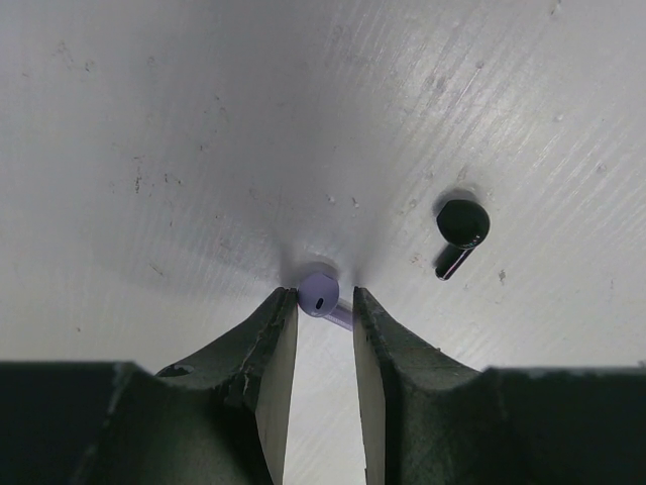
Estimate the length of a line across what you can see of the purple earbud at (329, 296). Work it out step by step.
Real span ≈ 1.5 cm
Edge pixels: (322, 316), (336, 278)
Span in the image = sqrt((336 - 322)^2 + (316 - 278)^2) = 40 px
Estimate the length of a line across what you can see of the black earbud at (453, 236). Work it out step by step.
Real span ≈ 1.5 cm
Edge pixels: (437, 221), (470, 251)
Span in the image = sqrt((470 - 437)^2 + (251 - 221)^2) = 45 px
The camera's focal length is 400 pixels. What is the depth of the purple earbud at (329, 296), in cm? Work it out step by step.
Depth = focal length * real span / span in the image = 400 * 1.5 / 40 = 15.0 cm
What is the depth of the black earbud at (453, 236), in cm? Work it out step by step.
Depth = focal length * real span / span in the image = 400 * 1.5 / 45 = 13.3 cm
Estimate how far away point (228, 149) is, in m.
0.119
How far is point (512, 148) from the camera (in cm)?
11.9
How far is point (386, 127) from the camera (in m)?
0.115
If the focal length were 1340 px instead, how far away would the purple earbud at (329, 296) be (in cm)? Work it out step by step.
Depth = focal length * real span / span in the image = 1340 * 1.5 / 40 = 50.2 cm
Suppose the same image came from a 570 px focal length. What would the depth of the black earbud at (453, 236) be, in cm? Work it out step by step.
Depth = focal length * real span / span in the image = 570 * 1.5 / 45 = 19.0 cm
